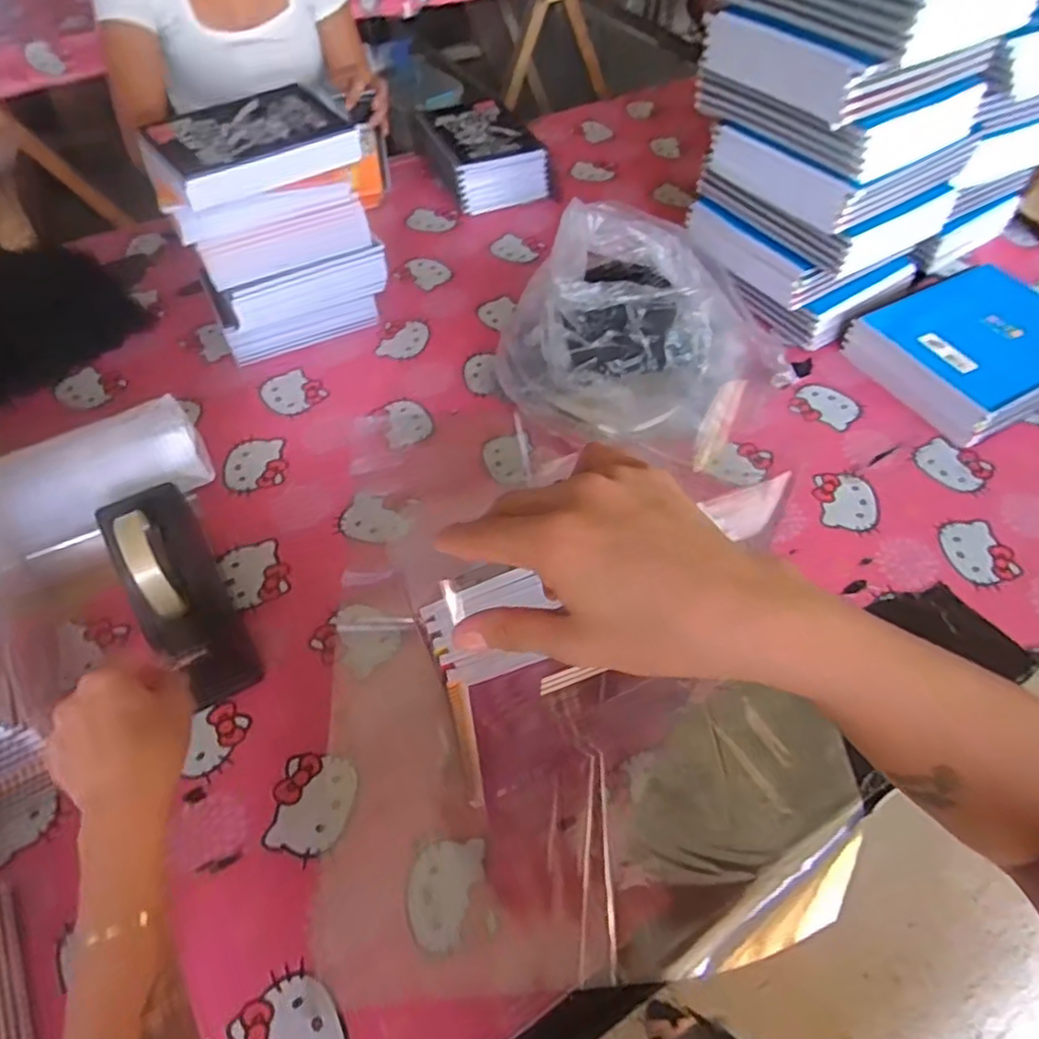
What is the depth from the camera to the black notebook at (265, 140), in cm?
75.3
